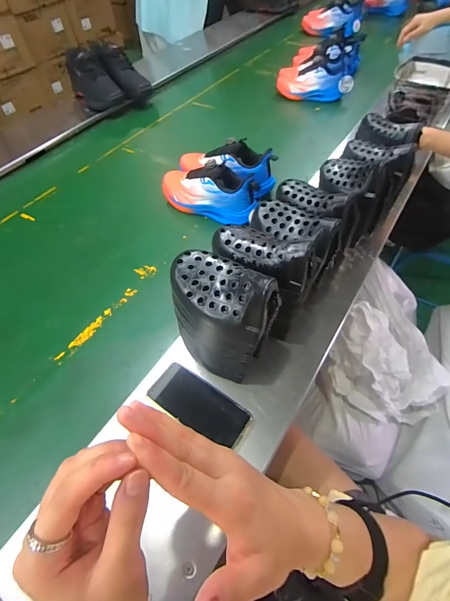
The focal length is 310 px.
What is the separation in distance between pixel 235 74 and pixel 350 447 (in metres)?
1.468

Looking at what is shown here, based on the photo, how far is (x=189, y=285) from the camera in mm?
387

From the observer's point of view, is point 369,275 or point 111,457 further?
point 369,275

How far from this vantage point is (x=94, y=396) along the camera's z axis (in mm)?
578

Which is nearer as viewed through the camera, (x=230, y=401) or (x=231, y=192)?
(x=230, y=401)

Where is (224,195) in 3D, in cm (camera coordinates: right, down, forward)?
(0.0, -24.2, 71.0)

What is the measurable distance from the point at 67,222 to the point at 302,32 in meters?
1.859

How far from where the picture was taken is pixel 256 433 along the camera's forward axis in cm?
46.1

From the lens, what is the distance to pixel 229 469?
20.8cm

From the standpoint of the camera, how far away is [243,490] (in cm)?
19.6

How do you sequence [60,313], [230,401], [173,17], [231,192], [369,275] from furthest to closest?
[173,17], [369,275], [231,192], [60,313], [230,401]

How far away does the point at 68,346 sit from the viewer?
583mm

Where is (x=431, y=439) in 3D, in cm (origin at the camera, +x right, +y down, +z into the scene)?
(57.6, 38.6, 85.7)

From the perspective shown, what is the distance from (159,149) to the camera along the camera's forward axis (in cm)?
103.4

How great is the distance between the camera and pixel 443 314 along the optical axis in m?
1.087

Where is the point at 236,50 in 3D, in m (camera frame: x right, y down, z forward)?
(0.068, -1.445, 1.782)

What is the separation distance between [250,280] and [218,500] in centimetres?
22.8

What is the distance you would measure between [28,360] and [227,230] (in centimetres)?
43.8

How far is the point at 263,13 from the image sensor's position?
1.809 meters

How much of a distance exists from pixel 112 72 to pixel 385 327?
128.2 cm

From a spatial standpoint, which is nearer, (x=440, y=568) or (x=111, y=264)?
(x=440, y=568)

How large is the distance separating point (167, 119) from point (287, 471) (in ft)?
3.811

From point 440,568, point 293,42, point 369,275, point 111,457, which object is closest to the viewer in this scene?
point 111,457
